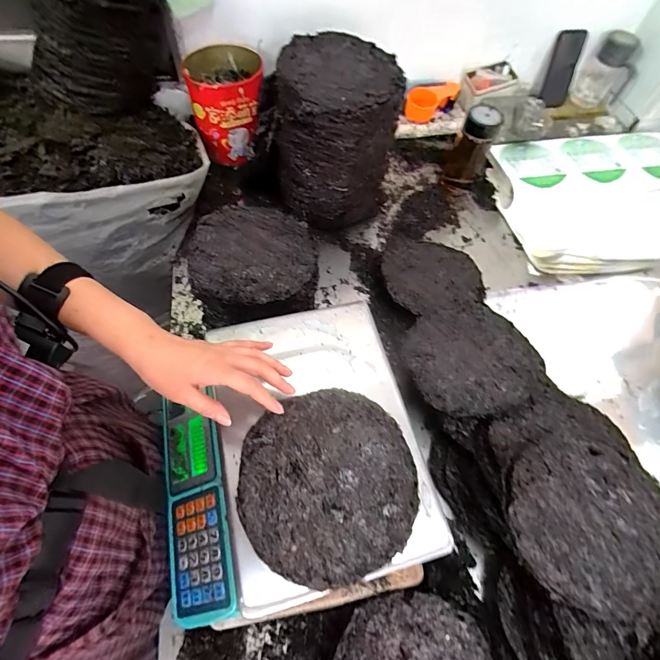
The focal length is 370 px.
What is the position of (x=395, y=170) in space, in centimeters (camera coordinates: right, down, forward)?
(16.5, -40.4, 94.0)

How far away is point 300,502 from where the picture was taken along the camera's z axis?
399mm

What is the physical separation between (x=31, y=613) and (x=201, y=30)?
1144 mm

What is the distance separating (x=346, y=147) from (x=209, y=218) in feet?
0.855

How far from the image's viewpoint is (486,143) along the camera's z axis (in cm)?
79.5

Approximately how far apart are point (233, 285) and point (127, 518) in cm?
33.5

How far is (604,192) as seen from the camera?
0.886 meters

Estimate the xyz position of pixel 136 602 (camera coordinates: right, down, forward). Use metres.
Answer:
(-0.197, 0.277, 0.378)

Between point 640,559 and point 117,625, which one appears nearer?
point 117,625

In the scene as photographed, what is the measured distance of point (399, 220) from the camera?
2.775 feet

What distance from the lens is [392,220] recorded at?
0.853m

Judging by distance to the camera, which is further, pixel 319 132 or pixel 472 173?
pixel 472 173

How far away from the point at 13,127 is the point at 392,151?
80.6 cm

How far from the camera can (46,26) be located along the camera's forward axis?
0.651 m

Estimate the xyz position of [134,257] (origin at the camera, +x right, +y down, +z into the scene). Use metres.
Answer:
(-0.368, -0.137, 0.698)

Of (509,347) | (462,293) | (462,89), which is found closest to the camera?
(509,347)

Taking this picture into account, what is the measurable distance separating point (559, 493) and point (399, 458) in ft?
0.719

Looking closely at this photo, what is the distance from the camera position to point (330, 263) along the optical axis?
2.546 ft

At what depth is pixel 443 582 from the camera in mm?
515

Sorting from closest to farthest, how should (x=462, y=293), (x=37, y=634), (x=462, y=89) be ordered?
(x=37, y=634)
(x=462, y=293)
(x=462, y=89)

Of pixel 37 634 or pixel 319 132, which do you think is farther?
pixel 319 132

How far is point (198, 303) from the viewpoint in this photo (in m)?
0.708

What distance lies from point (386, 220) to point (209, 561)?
72.1 centimetres
